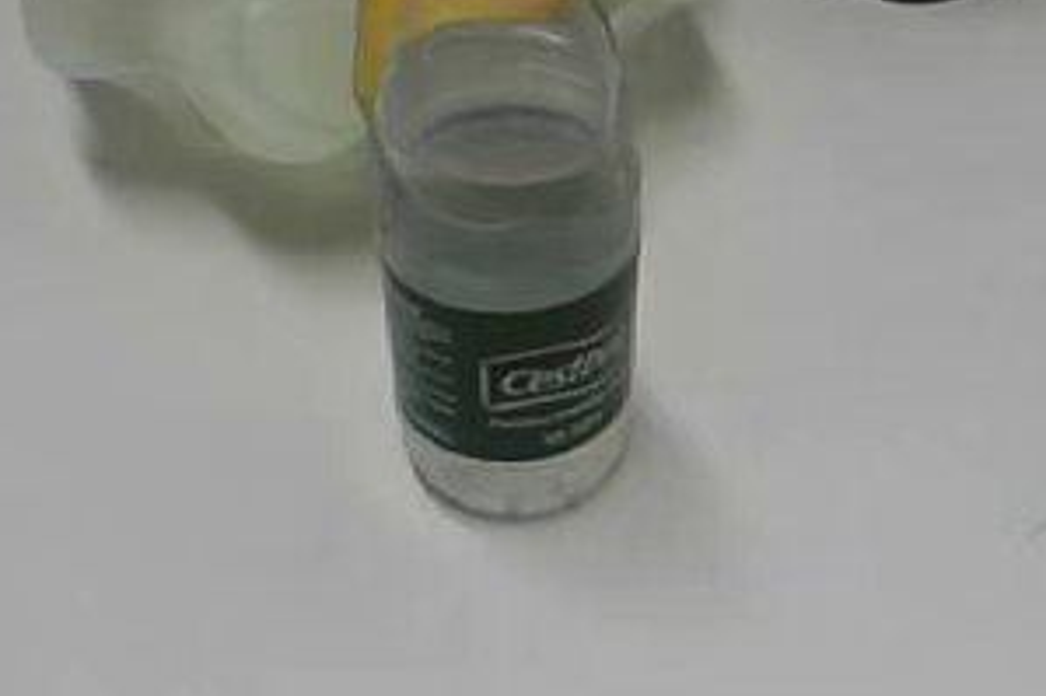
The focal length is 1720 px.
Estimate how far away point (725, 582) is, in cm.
43.1
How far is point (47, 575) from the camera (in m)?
0.421
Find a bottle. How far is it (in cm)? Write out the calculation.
Position in the image: (505, 208)
Endpoints: (375, 176), (636, 146)
Size in pixels = √((636 − 375)² + (176 − 146)²) = 263 px
Actual size ≈ 5.6 cm
Distance from the camera = focal length × actual size ÷ size in pixels = 1720 × 5.6 ÷ 263 = 36.6 cm
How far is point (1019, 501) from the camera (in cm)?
45.3
